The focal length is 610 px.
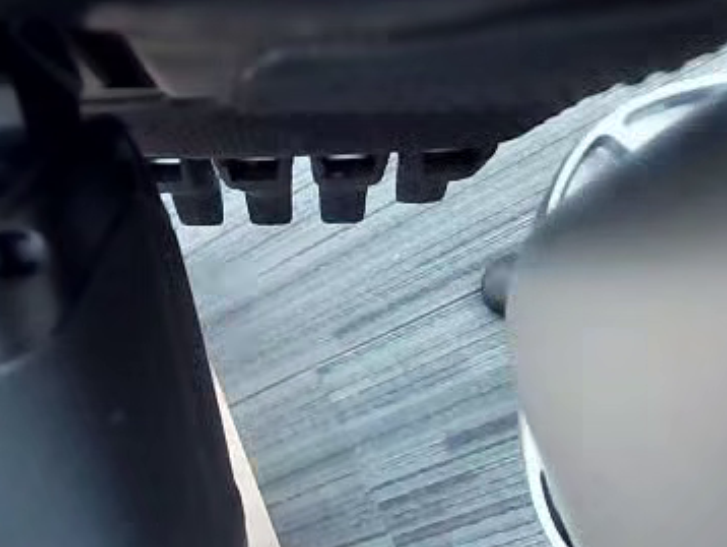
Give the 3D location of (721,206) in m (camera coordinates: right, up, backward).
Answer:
(0.044, 0.008, -0.084)

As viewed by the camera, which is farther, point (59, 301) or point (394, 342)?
point (394, 342)

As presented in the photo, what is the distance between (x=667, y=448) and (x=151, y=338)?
69 mm

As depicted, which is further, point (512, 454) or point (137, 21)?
point (512, 454)

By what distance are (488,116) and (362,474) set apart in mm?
604

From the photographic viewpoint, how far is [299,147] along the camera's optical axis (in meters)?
0.087

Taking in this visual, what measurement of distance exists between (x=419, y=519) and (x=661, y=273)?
0.585 m

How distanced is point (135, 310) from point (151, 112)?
0.074 feet

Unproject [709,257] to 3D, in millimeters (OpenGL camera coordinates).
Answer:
(42, 2, -84)

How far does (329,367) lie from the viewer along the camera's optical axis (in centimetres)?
65.7

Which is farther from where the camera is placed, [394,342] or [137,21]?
[394,342]

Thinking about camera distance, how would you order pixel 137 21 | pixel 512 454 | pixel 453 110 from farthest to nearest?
pixel 512 454 > pixel 453 110 > pixel 137 21

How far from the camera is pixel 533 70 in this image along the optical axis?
0.063 m

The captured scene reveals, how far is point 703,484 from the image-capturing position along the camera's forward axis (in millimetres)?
85

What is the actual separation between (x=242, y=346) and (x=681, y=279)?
63.0 cm

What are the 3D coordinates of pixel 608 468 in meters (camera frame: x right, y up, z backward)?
(0.036, -0.029, -0.096)

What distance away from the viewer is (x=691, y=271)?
0.279ft

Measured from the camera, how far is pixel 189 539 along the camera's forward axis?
6.9 cm

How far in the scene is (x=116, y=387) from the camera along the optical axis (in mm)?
57

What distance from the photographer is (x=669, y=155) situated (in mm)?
97

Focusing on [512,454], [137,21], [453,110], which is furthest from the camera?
[512,454]

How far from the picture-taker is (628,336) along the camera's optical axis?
0.092 m

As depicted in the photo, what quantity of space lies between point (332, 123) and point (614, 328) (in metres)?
0.050
